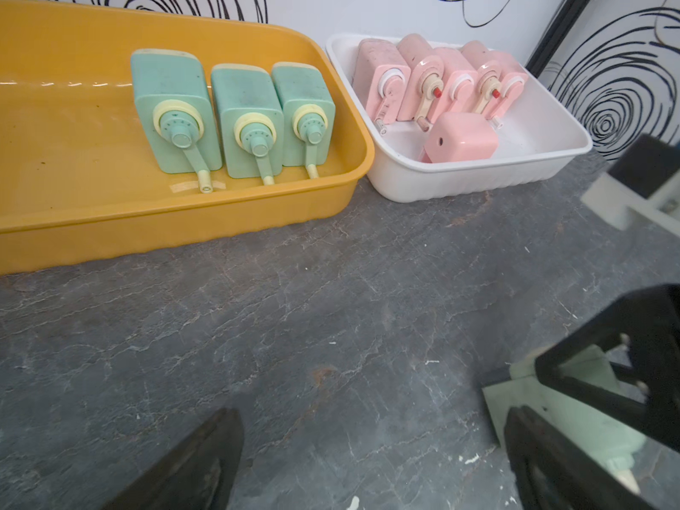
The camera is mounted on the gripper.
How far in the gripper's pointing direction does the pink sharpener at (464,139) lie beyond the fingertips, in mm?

Roughly 271 mm.

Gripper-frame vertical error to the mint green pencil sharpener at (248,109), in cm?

You'd move 8.5 cm up.

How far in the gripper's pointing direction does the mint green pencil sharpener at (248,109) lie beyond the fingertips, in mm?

Roughly 208 mm.

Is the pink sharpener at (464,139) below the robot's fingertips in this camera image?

No.

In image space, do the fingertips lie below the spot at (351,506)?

No.

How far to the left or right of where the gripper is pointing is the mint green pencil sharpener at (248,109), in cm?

It comes to 10.5 cm to the left.

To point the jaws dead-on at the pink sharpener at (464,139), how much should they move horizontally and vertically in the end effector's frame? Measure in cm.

Move the gripper 10.1 cm to the right and 5.6 cm up.

